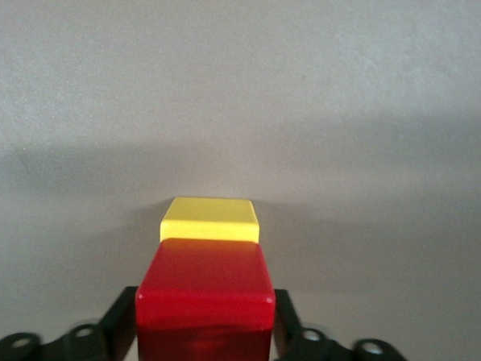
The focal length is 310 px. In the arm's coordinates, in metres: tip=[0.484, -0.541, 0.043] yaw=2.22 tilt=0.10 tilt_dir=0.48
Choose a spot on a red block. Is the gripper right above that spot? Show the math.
Red block: pixel (206, 300)
Where the gripper would land: (205, 314)
Gap right in the picture ≈ 0.004 m
Gap up in the picture ≈ 0.031 m
Picture right, in the arm's axes = (cos(yaw), sin(yaw)) = (cos(2.22), sin(2.22)) = (-0.605, 0.797)
Picture up, in the arm's axes = (-sin(yaw), cos(yaw)) = (-0.797, -0.605)
Move = gap right × picture right + gap up × picture up = 0.004 × (-0.605, 0.797) + 0.031 × (-0.797, -0.605) = (-0.027, -0.016) m
New position = tip + move = (0.484, -0.541) + (-0.027, -0.016) = (0.457, -0.557) m
Distance to move = √((-0.027)² + (-0.016)²) = 0.031 m
Lined up (within 0.02 m)? 0.031 ≥ 0.02, so no
